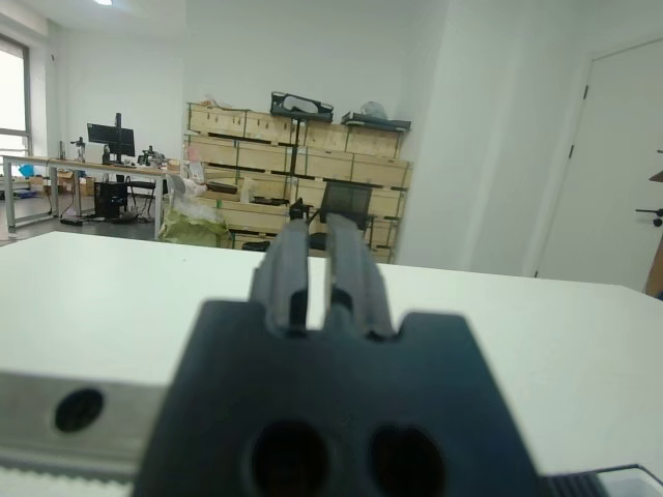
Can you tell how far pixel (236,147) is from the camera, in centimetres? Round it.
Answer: around 274 centimetres
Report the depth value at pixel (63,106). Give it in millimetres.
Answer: around 4180 millimetres
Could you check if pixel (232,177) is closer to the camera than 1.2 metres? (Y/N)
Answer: N
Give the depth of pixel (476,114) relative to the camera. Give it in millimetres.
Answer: around 2352 millimetres
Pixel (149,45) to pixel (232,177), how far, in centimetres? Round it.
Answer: around 280 centimetres
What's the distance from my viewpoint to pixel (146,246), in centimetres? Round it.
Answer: around 61 centimetres
